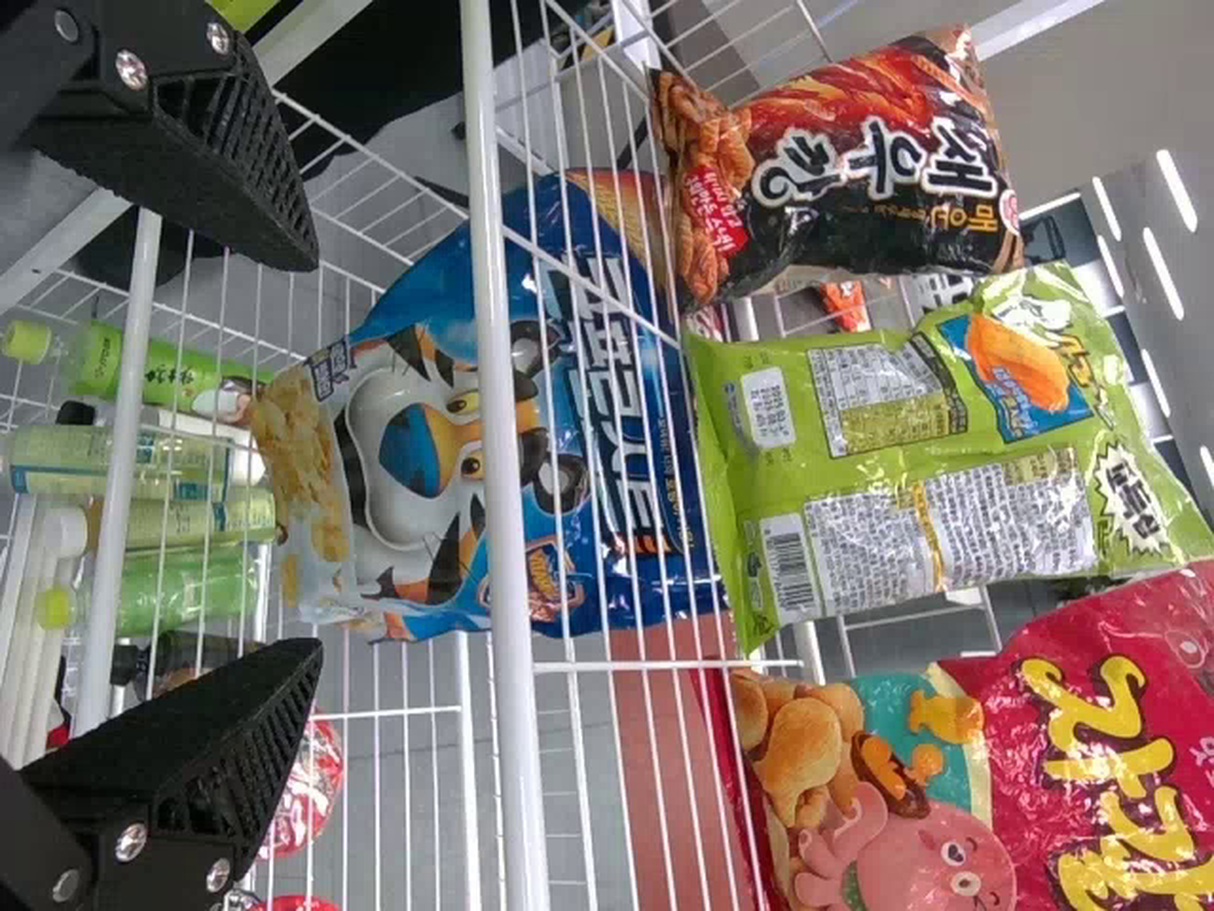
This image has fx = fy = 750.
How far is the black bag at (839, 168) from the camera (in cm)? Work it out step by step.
Real span: about 17.4 cm
Edges: (676, 192), (998, 146)
Span in pixels = sqrt((998 - 676)^2 + (192 - 146)^2) = 325 px
Depth = focal length * real span / span in pixels = 750 * 17.4 / 325 = 40.2 cm
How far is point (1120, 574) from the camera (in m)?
0.343
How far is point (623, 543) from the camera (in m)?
0.402
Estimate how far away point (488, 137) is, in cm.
28.7
